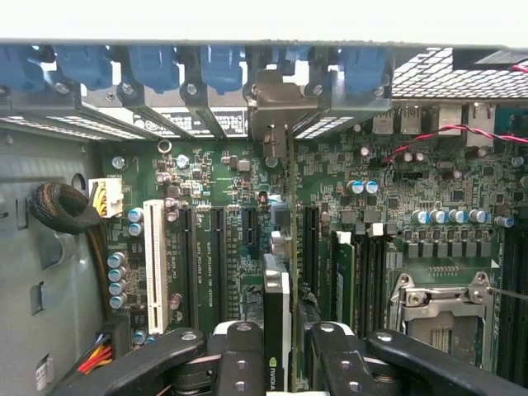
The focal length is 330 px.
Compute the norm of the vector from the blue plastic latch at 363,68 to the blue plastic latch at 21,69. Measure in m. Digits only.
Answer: 0.098
